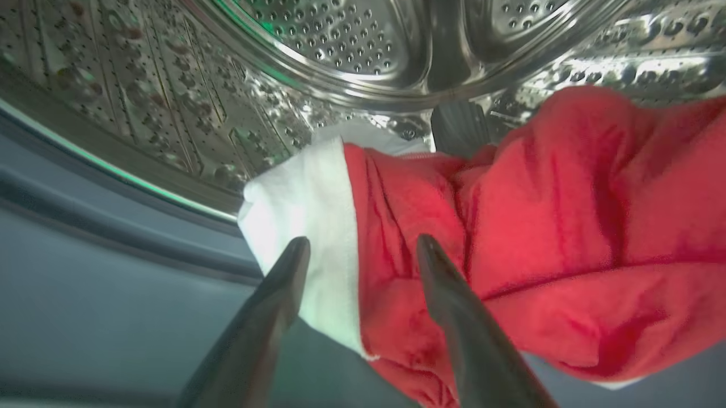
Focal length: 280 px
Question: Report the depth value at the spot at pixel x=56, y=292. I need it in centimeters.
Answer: Roughly 10.0 cm

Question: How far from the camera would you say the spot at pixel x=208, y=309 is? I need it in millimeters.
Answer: Roughly 128 mm

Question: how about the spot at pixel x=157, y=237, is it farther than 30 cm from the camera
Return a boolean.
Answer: False

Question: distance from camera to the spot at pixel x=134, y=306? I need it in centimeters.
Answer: Roughly 11.5 cm

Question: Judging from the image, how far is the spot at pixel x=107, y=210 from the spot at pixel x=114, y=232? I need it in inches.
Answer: Roughly 0.5 in

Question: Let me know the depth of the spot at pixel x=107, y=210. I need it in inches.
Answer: Roughly 5.0 in

